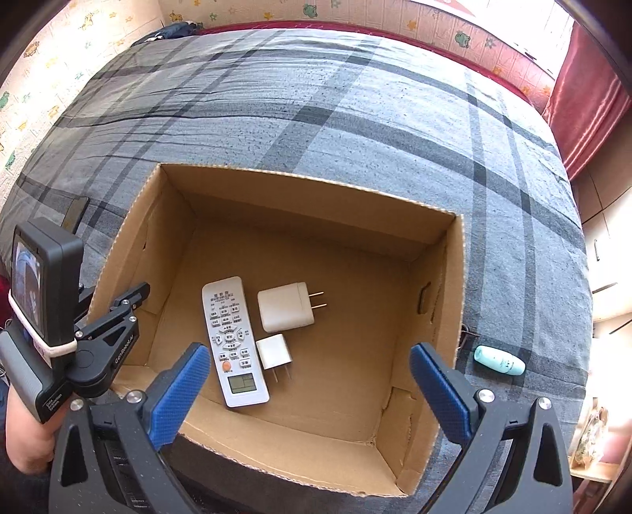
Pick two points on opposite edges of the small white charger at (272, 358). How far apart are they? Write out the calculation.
Real span ≈ 2.8 cm
Endpoints: (261, 363), (289, 353)
Apparent span = √((289 − 261)² + (363 − 353)²) = 30 px
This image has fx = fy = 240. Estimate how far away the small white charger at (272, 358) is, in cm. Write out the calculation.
Distance = focal length × real span / apparent span = 240 × 2.8 / 30 = 22.4 cm
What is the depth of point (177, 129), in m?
0.377
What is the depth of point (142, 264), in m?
0.215
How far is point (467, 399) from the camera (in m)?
0.063
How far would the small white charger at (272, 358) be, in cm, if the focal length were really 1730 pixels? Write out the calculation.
Distance = focal length × real span / apparent span = 1730 × 2.8 / 30 = 161.5 cm
